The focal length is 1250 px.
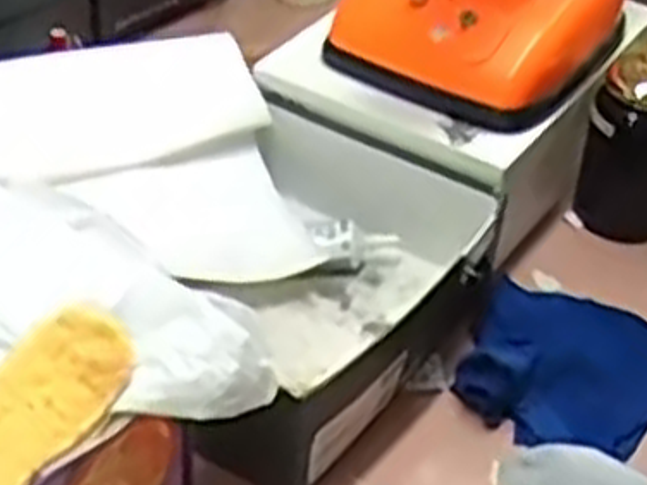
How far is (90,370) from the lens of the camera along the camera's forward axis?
0.652 meters

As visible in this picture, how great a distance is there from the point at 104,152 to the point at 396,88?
0.720ft

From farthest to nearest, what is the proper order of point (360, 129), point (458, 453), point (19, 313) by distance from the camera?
point (360, 129), point (458, 453), point (19, 313)

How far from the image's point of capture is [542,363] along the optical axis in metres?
0.837

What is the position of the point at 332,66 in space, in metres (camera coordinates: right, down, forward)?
(0.007, -0.135, 0.950)

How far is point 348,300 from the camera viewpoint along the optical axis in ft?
2.997

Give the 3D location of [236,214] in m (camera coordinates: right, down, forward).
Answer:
(-0.064, -0.021, 0.921)

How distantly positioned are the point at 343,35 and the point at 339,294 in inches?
7.83

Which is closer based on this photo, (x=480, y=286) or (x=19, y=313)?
(x=19, y=313)

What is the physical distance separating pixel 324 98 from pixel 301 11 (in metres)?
0.343

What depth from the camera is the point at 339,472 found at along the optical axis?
0.800 metres

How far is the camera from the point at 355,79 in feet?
3.075

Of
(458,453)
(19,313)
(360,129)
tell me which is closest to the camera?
(19,313)

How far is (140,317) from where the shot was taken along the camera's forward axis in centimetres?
66.8

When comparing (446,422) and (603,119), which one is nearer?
(446,422)

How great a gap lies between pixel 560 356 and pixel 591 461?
0.136 metres

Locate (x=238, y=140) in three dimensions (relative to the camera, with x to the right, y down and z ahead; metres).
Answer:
(-0.064, -0.078, 0.944)

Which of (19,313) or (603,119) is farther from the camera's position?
(603,119)

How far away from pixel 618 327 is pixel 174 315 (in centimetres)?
36.0

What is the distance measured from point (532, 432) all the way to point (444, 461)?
0.062 m

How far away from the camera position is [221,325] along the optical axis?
2.185ft

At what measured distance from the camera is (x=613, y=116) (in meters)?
0.926

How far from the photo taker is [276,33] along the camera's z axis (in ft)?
4.184
